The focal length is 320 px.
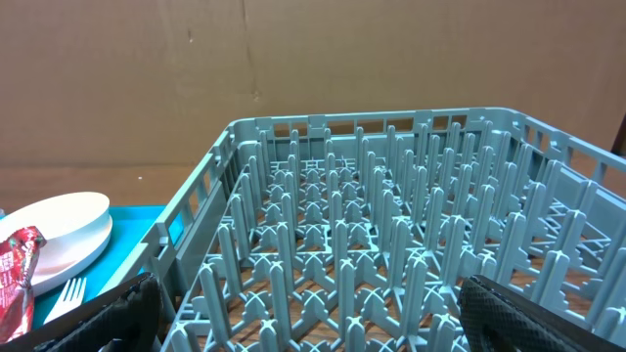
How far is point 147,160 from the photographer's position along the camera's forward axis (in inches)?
25.61

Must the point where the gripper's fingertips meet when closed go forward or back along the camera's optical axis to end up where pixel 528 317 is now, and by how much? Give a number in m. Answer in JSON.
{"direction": "back", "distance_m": 0.028}

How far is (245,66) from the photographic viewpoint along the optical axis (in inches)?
22.07

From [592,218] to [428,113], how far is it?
26.9 centimetres

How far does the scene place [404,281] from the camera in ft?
1.05

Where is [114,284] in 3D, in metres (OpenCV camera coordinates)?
(-0.132, 0.074, 0.213)

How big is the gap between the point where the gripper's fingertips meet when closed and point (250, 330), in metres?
0.22

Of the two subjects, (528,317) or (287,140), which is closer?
(528,317)

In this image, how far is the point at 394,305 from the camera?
297mm

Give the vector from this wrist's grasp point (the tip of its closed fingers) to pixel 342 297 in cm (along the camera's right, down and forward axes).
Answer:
(2.5, 5.9, 14.7)

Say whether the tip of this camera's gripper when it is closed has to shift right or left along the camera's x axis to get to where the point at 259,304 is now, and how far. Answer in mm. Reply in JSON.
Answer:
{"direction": "left", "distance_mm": 45}

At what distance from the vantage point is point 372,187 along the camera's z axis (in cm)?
45.0

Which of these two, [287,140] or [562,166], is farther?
[287,140]

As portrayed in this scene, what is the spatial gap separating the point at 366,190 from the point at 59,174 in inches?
24.46

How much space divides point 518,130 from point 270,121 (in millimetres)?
411

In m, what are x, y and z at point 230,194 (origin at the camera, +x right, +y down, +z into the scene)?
(-0.117, 0.029, 0.467)

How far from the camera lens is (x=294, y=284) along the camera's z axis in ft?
1.05

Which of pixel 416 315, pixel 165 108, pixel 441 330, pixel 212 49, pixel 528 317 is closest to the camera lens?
pixel 528 317

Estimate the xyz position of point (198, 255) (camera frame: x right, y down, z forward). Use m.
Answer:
(-0.120, 0.087, 0.340)

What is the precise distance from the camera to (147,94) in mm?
592

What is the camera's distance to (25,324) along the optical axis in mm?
277

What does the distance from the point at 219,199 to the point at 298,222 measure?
110mm

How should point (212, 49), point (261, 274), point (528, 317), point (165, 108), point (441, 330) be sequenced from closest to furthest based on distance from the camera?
point (528, 317) → point (441, 330) → point (261, 274) → point (212, 49) → point (165, 108)

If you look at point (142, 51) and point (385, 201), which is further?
point (142, 51)

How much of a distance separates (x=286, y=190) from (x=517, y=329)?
415mm

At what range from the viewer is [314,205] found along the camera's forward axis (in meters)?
0.43

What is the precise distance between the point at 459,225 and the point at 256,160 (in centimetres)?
34.7
